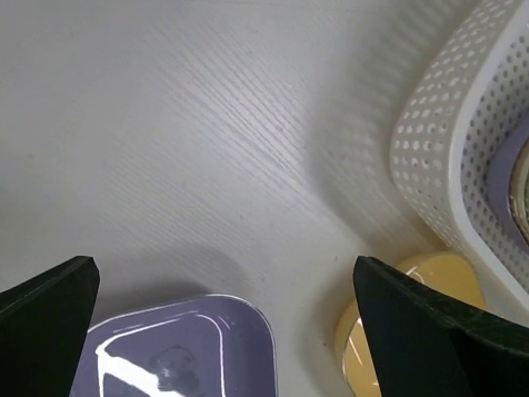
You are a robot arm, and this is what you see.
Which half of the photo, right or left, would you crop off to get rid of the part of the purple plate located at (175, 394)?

left

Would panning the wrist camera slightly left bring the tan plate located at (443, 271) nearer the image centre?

no

